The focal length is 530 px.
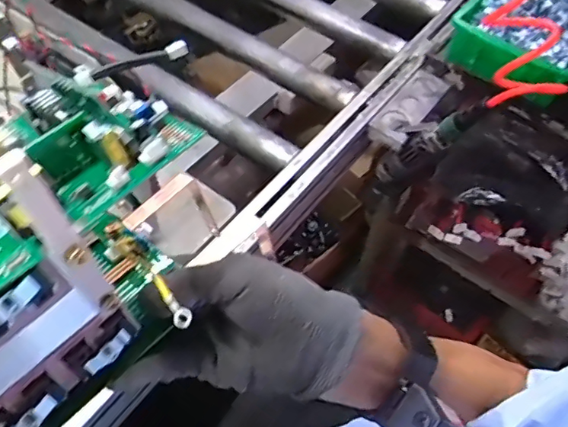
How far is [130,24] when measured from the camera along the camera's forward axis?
2064mm

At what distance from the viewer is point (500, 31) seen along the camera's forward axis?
2.498ft

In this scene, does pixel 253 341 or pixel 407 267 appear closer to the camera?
pixel 253 341

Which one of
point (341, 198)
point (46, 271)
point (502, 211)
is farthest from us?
point (341, 198)

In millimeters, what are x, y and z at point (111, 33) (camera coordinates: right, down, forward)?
(-684, -711, 2105)

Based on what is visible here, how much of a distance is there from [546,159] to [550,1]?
0.32 meters

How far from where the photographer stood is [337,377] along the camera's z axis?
0.33 metres

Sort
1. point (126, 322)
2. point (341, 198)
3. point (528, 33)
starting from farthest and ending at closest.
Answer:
point (341, 198), point (528, 33), point (126, 322)

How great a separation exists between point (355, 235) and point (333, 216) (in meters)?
0.08

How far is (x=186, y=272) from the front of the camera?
0.30 m

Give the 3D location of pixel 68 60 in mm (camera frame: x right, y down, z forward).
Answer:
(-174, -123, 428)

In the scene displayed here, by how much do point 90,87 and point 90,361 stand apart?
16.3 centimetres

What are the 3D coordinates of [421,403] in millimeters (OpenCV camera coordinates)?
(85, 117, 327)

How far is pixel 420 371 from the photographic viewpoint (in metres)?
0.37

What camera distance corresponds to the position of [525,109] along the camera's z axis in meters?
0.77

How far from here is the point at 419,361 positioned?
368mm

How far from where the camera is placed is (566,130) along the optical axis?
0.75 metres

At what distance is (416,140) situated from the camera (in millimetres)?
730

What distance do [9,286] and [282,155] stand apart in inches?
20.66

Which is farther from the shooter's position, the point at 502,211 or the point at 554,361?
the point at 554,361

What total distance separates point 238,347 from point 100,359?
79 mm

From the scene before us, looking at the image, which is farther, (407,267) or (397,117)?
(407,267)

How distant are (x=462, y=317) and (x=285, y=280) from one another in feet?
3.53
